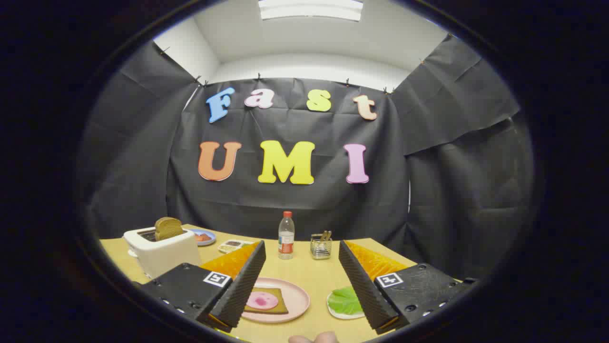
The range from the camera to pixel (363,103) is 1088mm.
The depth at pixel (327,65) is 1220mm.
The camera sees pixel (415,123) at a depth of 872mm.
Between pixel (431,152) and pixel (391,114), the more distant from the lens is pixel (391,114).
Of pixel (364,112) and pixel (389,253), the camera is closer to pixel (389,253).
